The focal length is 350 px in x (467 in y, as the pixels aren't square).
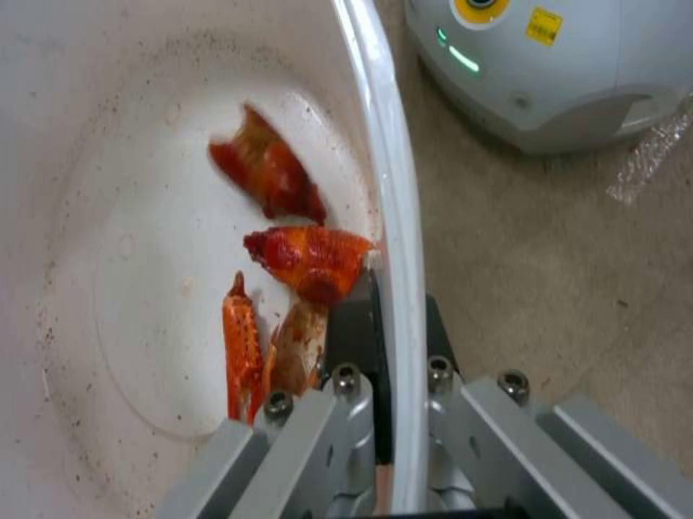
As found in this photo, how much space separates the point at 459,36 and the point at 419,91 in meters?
0.234

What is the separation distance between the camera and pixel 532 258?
0.693m

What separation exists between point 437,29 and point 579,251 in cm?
41.6

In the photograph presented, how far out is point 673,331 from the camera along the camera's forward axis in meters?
0.618

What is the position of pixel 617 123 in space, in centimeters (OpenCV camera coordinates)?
(43.8, -16.5, 55.9)

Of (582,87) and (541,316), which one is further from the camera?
(541,316)

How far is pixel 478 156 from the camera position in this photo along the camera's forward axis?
733 millimetres

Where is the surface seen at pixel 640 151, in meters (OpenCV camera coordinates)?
(0.552, -0.152, 0.650)

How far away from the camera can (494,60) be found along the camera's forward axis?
53.3 cm

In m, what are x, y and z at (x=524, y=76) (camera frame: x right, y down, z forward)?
(0.268, -0.207, 0.523)

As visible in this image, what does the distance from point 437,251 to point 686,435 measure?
48.9 cm

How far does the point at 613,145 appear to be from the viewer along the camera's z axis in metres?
0.663

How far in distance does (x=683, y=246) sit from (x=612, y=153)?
0.171m

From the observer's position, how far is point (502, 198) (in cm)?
71.6

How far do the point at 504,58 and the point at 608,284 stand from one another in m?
0.388

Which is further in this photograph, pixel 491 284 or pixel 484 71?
pixel 491 284

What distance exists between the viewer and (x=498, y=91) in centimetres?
56.2

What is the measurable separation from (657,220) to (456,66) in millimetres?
430

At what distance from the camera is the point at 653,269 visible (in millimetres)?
632

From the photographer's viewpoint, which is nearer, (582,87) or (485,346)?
(582,87)

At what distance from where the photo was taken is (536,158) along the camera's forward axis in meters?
0.701
